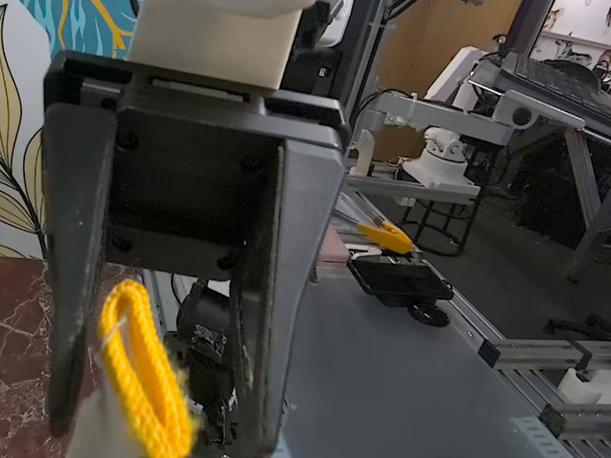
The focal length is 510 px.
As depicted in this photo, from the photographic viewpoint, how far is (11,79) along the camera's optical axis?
0.625m

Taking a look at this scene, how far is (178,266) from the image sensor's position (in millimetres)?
187

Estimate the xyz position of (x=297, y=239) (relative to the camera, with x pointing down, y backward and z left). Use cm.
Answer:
(0.3, -14.8, 0.3)

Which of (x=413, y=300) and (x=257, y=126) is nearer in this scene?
(x=257, y=126)

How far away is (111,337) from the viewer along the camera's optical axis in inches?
4.21

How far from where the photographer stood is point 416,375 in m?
0.793

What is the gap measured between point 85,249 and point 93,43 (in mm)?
629

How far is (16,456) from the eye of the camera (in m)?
0.454

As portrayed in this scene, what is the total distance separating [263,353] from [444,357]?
0.765 metres

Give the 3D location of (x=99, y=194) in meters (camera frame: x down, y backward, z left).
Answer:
(-0.009, -0.132, 0.057)

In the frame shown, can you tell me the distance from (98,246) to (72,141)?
0.108 ft

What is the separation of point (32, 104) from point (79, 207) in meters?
0.641

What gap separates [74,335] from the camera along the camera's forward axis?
11.5 centimetres

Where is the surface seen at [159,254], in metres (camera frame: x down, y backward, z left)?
(0.009, -0.183, 0.054)

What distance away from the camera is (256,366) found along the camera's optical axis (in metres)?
0.135

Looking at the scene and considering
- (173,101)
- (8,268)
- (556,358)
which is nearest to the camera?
(173,101)

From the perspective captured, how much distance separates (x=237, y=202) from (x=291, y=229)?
0.037 m

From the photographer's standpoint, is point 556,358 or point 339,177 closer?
point 339,177

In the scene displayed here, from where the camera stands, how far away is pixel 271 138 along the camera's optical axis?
0.535ft

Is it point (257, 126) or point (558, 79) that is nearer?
point (257, 126)

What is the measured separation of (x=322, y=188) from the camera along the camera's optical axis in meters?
0.159

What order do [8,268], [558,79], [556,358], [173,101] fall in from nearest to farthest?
[173,101]
[8,268]
[558,79]
[556,358]

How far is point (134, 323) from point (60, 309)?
2.3cm
